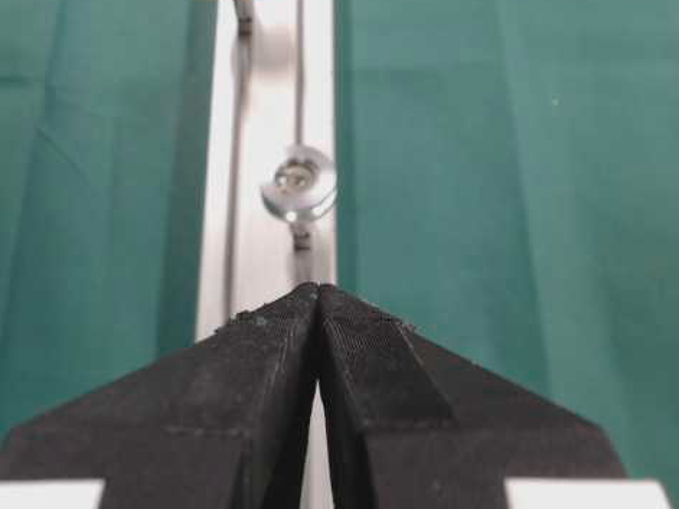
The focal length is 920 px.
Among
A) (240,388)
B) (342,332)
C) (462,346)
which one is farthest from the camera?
(462,346)

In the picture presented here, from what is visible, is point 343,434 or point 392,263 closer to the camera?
point 343,434

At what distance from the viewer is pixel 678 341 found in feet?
1.333

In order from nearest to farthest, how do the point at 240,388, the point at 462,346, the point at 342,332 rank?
the point at 240,388 < the point at 342,332 < the point at 462,346

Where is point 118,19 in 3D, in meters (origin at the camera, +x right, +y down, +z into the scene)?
(-0.123, -0.131, 0.510)

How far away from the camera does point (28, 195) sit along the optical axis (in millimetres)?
445

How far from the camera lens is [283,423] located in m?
0.090

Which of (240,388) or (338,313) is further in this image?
(338,313)

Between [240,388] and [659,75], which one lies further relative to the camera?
[659,75]

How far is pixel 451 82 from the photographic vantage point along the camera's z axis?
0.484 meters

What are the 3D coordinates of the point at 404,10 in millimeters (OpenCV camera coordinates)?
(36, -135, 513)

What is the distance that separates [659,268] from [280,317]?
0.357 metres

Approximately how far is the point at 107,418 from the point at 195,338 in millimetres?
340

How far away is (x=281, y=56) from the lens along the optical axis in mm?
482

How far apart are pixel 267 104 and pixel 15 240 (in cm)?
14.1

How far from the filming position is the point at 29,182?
0.449 m

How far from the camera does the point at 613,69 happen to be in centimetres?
49.0

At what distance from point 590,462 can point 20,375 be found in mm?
370

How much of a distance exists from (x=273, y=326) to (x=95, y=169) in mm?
377

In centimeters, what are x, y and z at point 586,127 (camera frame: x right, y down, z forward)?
(12.4, -6.4, 46.9)

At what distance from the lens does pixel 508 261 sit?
42.5cm

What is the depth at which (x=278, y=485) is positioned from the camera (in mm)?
89
